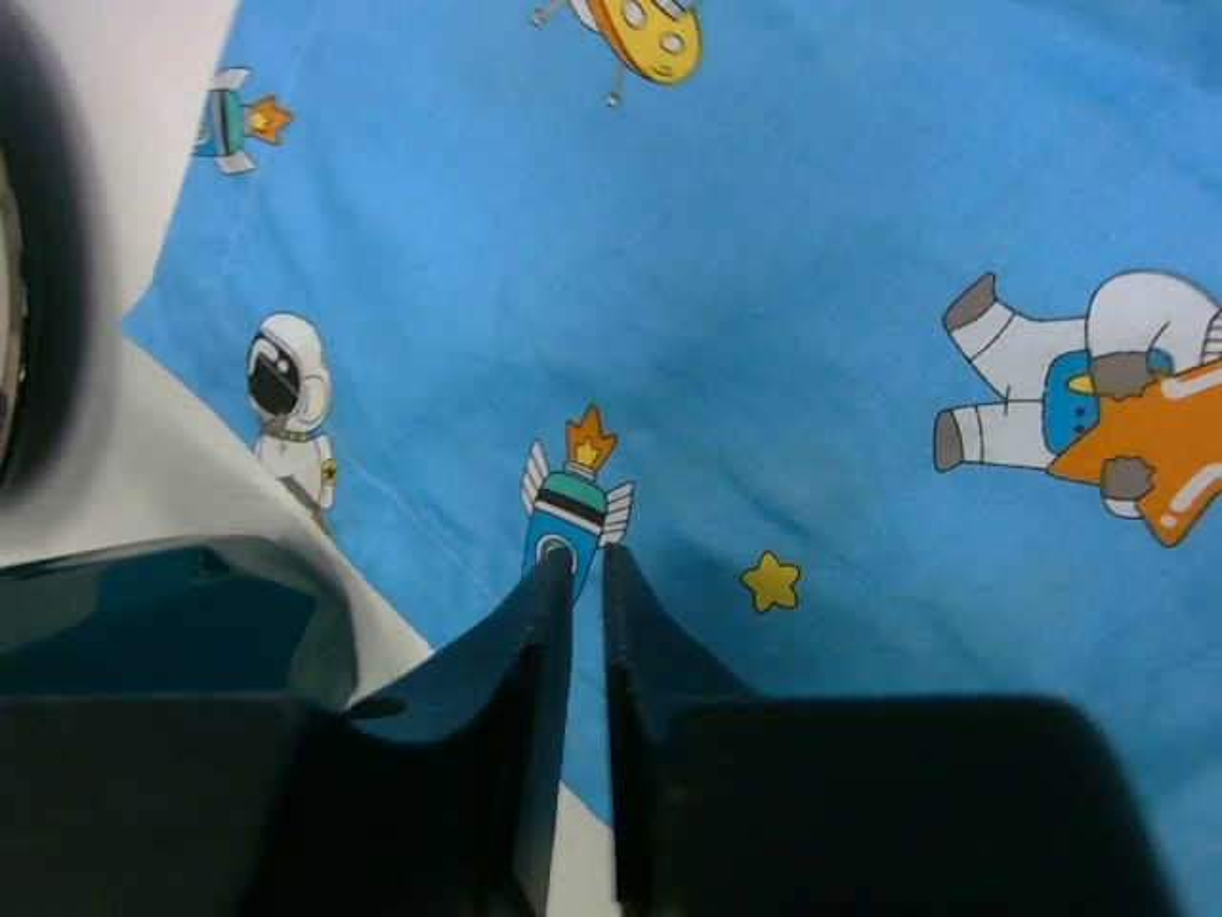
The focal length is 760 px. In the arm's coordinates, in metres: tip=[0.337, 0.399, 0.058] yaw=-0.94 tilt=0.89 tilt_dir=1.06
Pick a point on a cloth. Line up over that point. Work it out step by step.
Cloth: at (816, 304)
Where the gripper would land: (588, 561)
Offset right in the image: about 0.040 m
Offset up in the image: about 0.050 m
Image right, in the arm's axes = (cos(yaw), sin(yaw)) = (cos(-0.94), sin(-0.94)) = (0.590, -0.808)
Image up, in the arm's axes = (-sin(yaw), cos(yaw)) = (0.808, 0.590)
Move = offset right * image right + offset up * image up = 0.040 * (0.590, -0.808) + 0.050 * (0.808, 0.590) = (0.064, -0.003) m
New position = tip + move = (0.337, 0.399) + (0.064, -0.003) = (0.401, 0.396) m
Distance to move = sqrt(0.064^2 + (-0.003)^2) = 0.064 m
Lined up already (within 0.02 m)? 0.064 >= 0.02, so no
